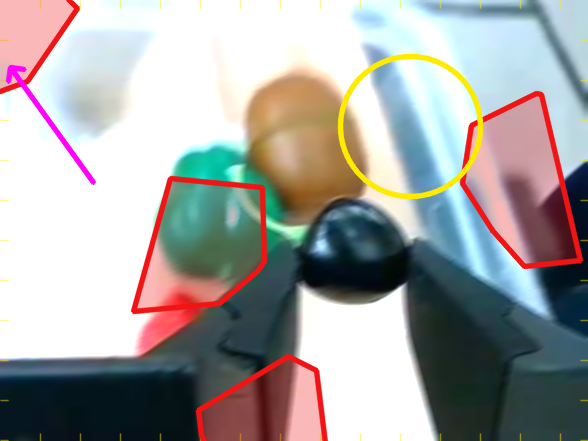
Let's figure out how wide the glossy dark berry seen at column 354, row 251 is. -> approx. 2.4 centimetres
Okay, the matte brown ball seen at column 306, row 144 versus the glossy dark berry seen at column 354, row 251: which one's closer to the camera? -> the glossy dark berry
